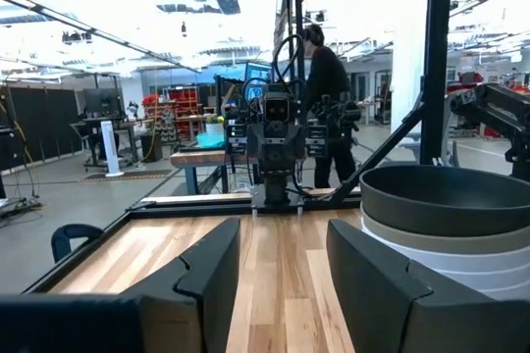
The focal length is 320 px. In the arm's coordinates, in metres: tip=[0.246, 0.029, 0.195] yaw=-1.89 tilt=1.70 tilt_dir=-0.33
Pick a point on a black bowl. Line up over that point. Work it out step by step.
Black bowl: pixel (479, 212)
Where the gripper would land: below the image
Gap right in the image ≈ 0.145 m
Gap up in the image ≈ 0.114 m
Image right, in the arm's axes = (cos(yaw), sin(yaw)) = (cos(-1.89), sin(-1.89)) = (-0.314, -0.949)
Image up, in the arm's axes = (-sin(yaw), cos(yaw)) = (0.949, -0.314)
Move = gap right * image right + gap up * image up = 0.145 * (-0.314, -0.949) + 0.114 * (0.949, -0.314) = (0.063, -0.173) m
Target = tip + move = (0.246, 0.029) + (0.063, -0.173) = (0.309, -0.144) m
Length of the move = sqrt(0.063^2 + (-0.173)^2) = 0.184 m
Lined up before the move (within 0.02 m)? 0.184 >= 0.02, so no
